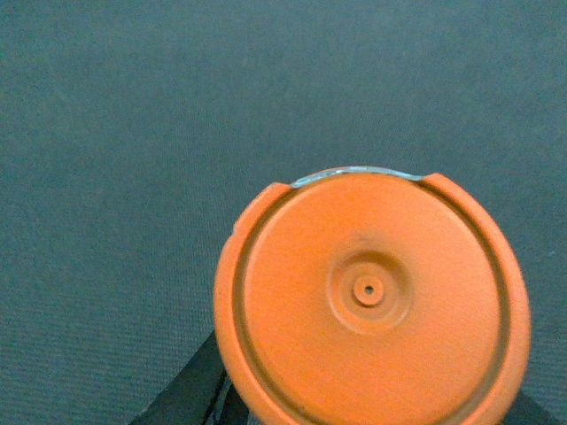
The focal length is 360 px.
Could you estimate how far the orange cap at (372,297) is from the camera? [mm] Answer in JSON.
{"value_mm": 61}
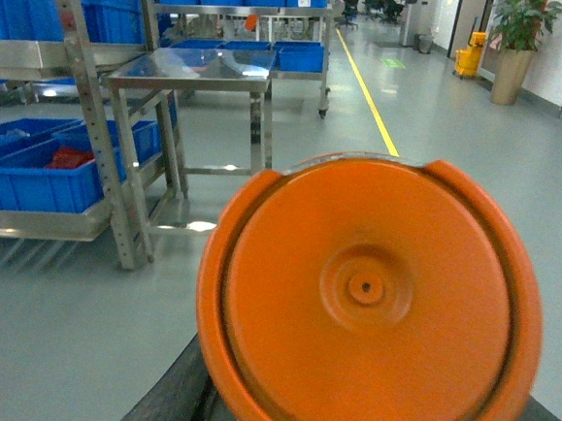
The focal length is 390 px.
Could you estimate how far the big orange disc at (371,295) is from the camera? [mm] Answer in JSON.
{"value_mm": 71}
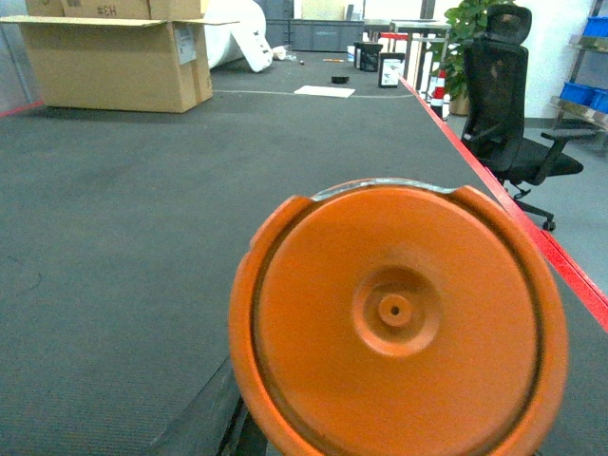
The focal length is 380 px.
Could you estimate how far the round orange cap at (399,318) is from the camera? [mm] Answer in JSON.
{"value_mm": 71}
